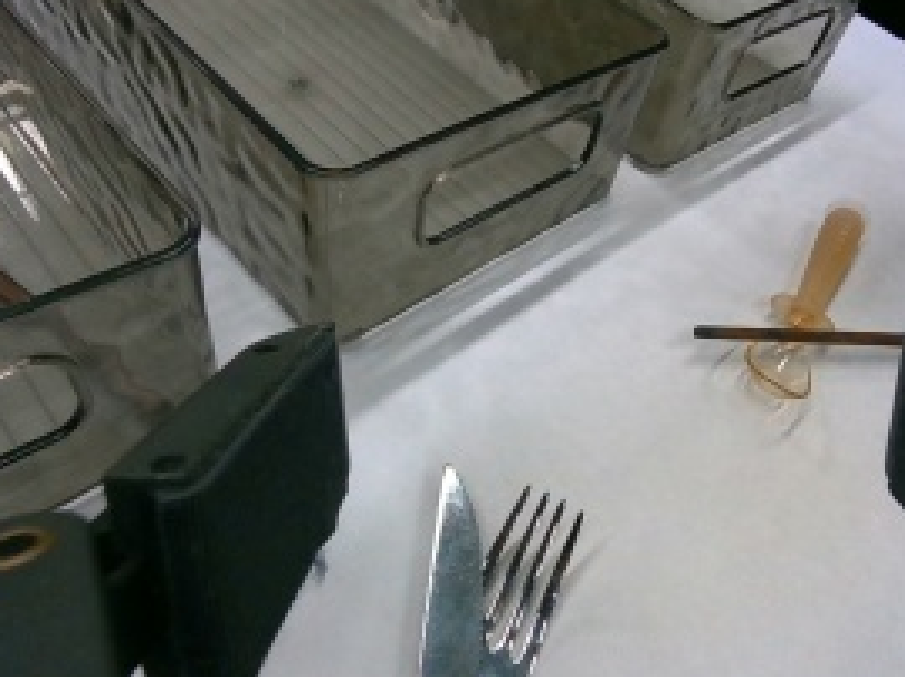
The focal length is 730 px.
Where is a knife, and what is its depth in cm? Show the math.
Location: (450, 638)
Opposite edges: (427, 589), (480, 595)
Apparent span = √((480 − 427)² + (595 − 589)²) = 53 px
Physical span ≈ 1.4 cm
Depth = focal length × physical span ÷ apparent span = 730 × 1.4 ÷ 53 = 19.3 cm
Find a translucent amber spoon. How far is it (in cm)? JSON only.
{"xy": [779, 360], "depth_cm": 28.3}
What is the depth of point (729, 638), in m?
0.208
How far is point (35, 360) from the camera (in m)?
0.151
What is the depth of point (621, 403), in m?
0.253
